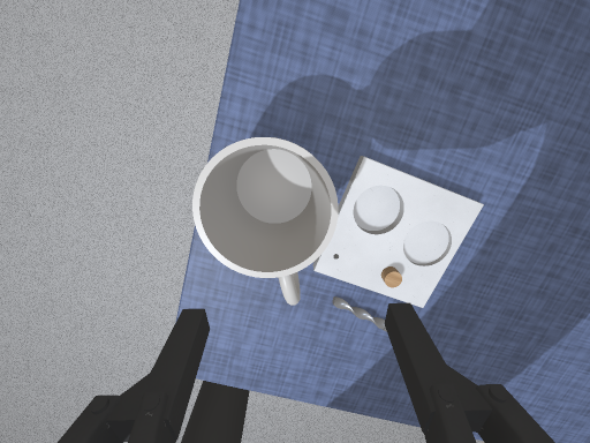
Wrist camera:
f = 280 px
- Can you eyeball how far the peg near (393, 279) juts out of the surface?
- around 1.0 centimeters
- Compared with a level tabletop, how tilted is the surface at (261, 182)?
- around 0 degrees
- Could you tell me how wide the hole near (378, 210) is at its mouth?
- around 4.3 centimeters
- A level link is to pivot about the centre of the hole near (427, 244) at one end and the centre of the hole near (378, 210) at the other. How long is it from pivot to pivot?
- around 5.5 centimeters
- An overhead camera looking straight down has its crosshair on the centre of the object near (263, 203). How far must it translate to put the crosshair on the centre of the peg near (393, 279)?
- around 12.9 centimeters
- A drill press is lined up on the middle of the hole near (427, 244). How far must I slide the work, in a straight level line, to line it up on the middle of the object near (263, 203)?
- around 14.2 centimeters
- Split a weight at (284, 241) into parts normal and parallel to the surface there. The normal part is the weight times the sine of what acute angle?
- around 5 degrees
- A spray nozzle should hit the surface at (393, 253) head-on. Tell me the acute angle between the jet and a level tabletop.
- around 90 degrees
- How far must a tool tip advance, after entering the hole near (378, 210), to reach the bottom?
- around 1.0 centimeters
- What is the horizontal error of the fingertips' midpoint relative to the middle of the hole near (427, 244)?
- around 11.8 centimeters
